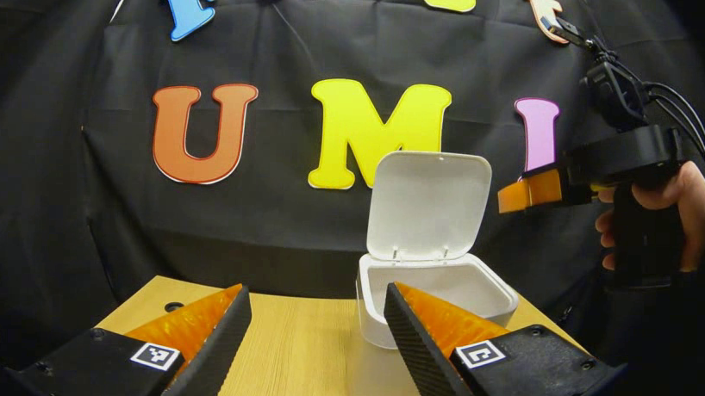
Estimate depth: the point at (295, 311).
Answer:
approximately 577 millimetres
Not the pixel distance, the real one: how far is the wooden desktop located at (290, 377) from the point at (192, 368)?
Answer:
approximately 425 millimetres
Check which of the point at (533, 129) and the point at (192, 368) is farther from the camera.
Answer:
the point at (533, 129)
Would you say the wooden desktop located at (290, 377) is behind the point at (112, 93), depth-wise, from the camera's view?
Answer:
no
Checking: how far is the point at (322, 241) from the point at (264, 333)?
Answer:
approximately 280 millimetres
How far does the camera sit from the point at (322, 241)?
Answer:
approximately 649 millimetres
